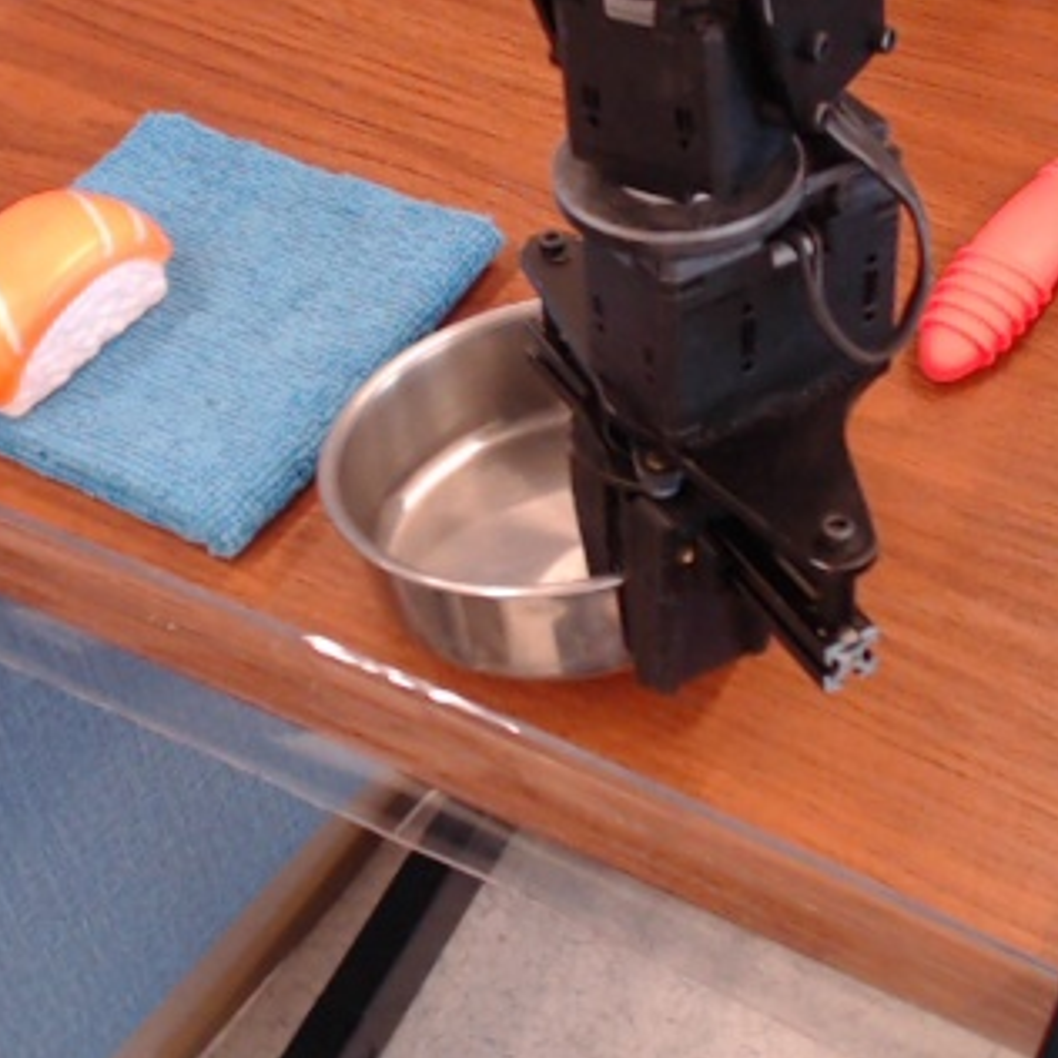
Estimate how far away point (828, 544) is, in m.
0.314
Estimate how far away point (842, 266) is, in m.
0.332
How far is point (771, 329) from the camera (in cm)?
33.1
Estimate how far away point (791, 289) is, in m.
0.329
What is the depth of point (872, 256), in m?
0.335
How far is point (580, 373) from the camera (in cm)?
37.7
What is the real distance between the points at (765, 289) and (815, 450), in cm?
2.8
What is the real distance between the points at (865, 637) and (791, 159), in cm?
7.8
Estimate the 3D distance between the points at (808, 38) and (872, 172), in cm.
3.5
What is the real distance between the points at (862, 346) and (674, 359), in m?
0.039
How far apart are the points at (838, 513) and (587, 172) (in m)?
0.066
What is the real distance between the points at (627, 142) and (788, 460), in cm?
6.0
